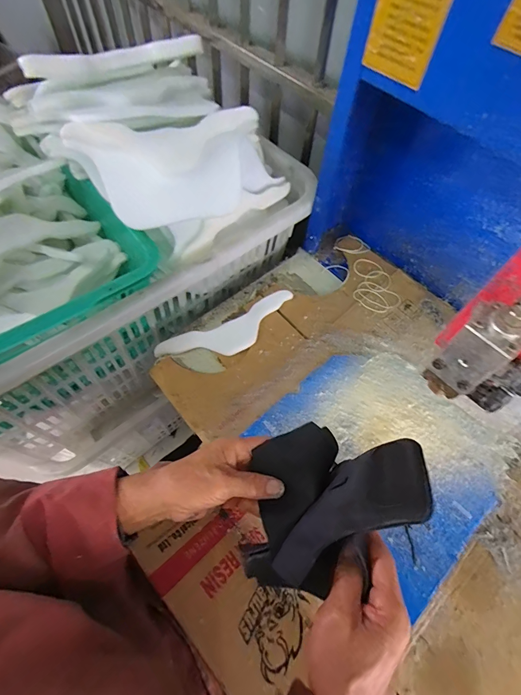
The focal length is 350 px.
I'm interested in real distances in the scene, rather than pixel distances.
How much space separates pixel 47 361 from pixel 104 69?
1.388 ft

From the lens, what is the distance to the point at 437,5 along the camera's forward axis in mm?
336

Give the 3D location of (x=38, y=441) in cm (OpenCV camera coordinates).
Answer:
(-43.7, 18.5, 66.8)

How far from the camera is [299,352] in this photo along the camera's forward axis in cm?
58.4

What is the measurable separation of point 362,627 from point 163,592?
269 millimetres

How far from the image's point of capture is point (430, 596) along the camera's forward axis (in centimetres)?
42.6

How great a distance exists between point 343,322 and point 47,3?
5.534ft

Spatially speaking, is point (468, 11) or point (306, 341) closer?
point (468, 11)

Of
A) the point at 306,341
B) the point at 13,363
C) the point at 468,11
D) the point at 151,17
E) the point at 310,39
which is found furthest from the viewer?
the point at 151,17

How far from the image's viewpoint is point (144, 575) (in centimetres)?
42.1

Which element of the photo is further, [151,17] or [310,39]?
[151,17]

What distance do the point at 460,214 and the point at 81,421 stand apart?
0.774 meters

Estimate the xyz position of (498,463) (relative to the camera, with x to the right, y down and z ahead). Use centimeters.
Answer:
(34.0, 16.6, 51.0)

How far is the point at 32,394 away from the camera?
0.525 metres

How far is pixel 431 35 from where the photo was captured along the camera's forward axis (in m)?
0.354

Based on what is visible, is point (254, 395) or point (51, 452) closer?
point (254, 395)

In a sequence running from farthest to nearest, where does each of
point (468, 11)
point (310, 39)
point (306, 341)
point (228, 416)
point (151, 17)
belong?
point (151, 17) → point (310, 39) → point (306, 341) → point (228, 416) → point (468, 11)

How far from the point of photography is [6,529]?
0.991 ft

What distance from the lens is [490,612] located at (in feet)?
1.400

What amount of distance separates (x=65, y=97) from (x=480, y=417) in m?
0.758

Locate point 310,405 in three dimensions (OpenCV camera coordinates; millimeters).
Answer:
(76, 89, 538)

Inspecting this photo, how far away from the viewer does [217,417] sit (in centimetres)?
52.4

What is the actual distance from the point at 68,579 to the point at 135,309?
315 millimetres
